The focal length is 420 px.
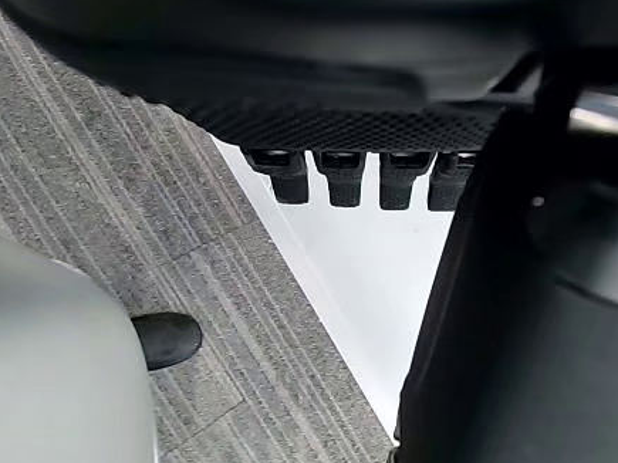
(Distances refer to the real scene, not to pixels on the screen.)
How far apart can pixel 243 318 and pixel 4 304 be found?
466 mm

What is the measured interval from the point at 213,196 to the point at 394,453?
0.60 metres

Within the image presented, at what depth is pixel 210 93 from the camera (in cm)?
6.1

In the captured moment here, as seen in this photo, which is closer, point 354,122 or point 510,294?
point 510,294

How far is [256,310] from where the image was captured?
0.63 metres

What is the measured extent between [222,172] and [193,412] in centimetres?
33.5

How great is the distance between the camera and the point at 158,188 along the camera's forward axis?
2.051 ft

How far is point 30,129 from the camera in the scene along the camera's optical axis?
59.7cm

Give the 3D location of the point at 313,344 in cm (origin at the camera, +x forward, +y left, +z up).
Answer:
(63.6, -0.7, -16.9)

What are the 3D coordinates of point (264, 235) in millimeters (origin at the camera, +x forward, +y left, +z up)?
(652, 63, -5)

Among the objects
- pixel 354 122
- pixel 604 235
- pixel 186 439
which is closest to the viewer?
pixel 604 235

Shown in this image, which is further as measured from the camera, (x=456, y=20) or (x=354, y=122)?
(x=354, y=122)

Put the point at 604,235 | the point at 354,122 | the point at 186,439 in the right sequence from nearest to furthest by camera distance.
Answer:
the point at 604,235
the point at 354,122
the point at 186,439

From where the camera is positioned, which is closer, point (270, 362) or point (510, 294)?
point (510, 294)

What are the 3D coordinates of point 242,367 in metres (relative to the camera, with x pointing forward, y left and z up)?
(0.602, 0.092, -0.190)

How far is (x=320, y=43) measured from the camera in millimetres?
50

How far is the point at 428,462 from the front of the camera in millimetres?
57

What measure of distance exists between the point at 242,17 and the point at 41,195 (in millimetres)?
623

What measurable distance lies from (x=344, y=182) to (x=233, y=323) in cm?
52.0

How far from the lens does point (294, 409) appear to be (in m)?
0.61

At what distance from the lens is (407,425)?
0.205 ft

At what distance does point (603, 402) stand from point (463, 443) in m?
0.02

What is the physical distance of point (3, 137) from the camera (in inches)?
23.10
